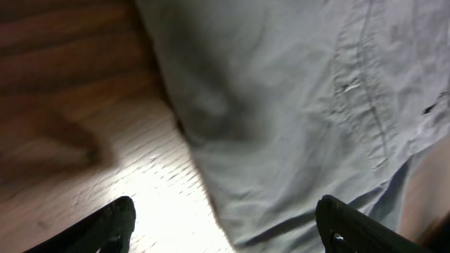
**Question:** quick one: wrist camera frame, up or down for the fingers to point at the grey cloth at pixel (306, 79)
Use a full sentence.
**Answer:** For the jaws to point directly at the grey cloth, the camera frame direction is up.

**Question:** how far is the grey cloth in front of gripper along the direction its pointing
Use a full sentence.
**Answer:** Projected onto the approach axis, the distance from the fingertips to the grey cloth comes to 8.2cm.

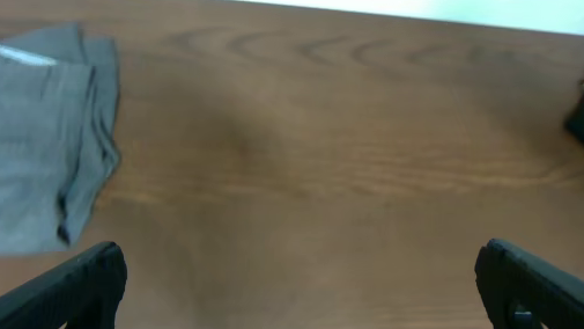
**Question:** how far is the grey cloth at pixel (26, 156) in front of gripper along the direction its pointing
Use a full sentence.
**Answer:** Projected onto the approach axis, the distance from the fingertips to the grey cloth at pixel (26, 156) comes to 28.5cm.

